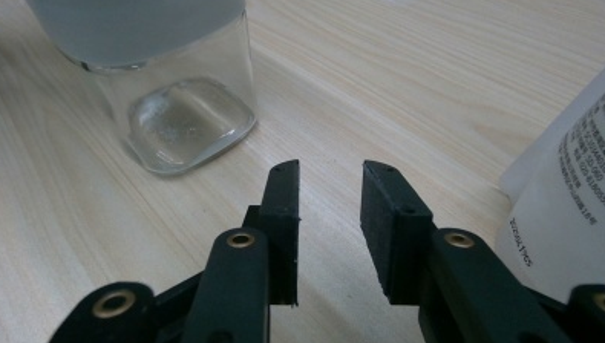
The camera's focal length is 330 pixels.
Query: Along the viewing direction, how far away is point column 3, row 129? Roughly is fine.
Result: ~7 inches
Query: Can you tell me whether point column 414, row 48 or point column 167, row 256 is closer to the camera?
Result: point column 167, row 256
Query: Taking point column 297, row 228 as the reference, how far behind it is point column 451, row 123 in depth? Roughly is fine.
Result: ~5 inches
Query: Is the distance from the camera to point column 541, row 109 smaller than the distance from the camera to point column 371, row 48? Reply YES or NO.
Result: YES
